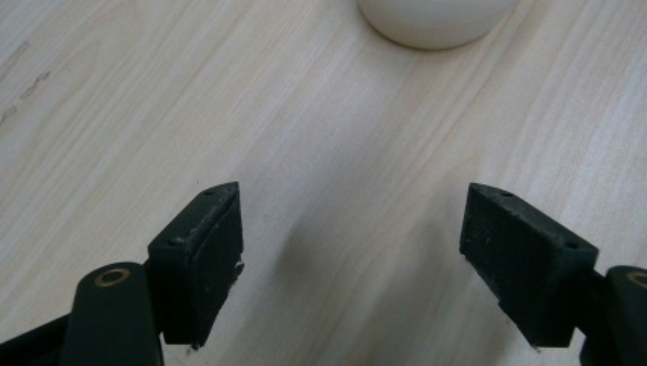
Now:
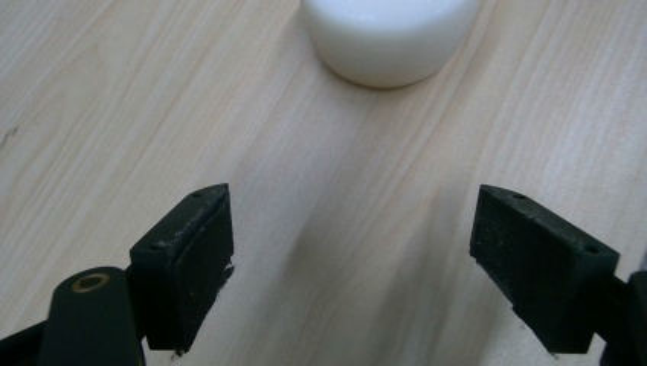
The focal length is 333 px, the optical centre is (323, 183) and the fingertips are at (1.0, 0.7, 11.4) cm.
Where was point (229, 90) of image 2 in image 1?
[268, 45]
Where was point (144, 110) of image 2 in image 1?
[178, 62]
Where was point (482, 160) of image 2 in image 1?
[525, 131]
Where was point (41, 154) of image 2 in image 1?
[71, 100]
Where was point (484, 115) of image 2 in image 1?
[530, 82]
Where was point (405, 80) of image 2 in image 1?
[453, 38]
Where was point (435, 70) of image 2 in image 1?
[484, 32]
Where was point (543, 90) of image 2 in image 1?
[594, 59]
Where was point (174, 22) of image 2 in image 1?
out of view
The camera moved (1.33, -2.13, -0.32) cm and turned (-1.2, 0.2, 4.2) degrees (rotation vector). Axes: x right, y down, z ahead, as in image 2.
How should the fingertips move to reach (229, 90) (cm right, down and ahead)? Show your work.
Same point in image 1: (268, 45)
Lens distortion: small
Without the rotation = (268, 45) rotated by (1.2, -0.2, -4.2) degrees = (256, 41)
Shift in y = 41 - 90 = -49 px
Pixels from centre = 41 - 183 = -142 px
Depth = (focal length * move down - pixels from centre * move ahead) / shift = (333 * (-2.13) - (-142) * (-0.32)) / (-49) = (-709.29 - 45.44) / (-49) = -754.73 / (-49) = 15.4 cm
Right of the camera = (x - centre x) * depth / focal length = (229 - 323) * 15.4 / 333 = -4.3 cm
Down from the camera = (y - centre y) * depth / focal length = (90 - 183) * 15.4 / 333 = -4.3 cm
Offset = (right, down, depth) - fingertips = (-4.3, -4.3, 15.4) - (1.0, 0.7, 11.4) = (-5.3, -5.0, 4.0) cm
Is that point where the fingertips would close? no
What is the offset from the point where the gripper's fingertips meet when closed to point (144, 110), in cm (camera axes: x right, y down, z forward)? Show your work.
Same point in image 1: (178, 62)
Lens distortion: small
Without the rotation = (178, 62) rotated by (1.2, -0.2, -4.2) degrees = (167, 65)
Shift in y = 65 - 110 = -45 px
Pixels from centre = 65 - 183 = -118 px
Depth = (focal length * move down - pixels from centre * move ahead) / shift = (333 * (-2.13) - (-118) * (-0.32)) / (-45) = (-709.29 - 37.76) / (-45) = -747.05 / (-45) = 16.6 cm
Right of the camera = (x - centre x) * depth / focal length = (144 - 323) * 16.6 / 333 = -8.9 cm
Down from the camera = (y - centre y) * depth / focal length = (110 - 183) * 16.6 / 333 = -3.6 cm
Offset = (right, down, depth) - fingertips = (-8.9, -3.6, 16.6) - (1.0, 0.7, 11.4) = (-9.9, -4.3, 5.2) cm
Is that point where the fingertips would close? no
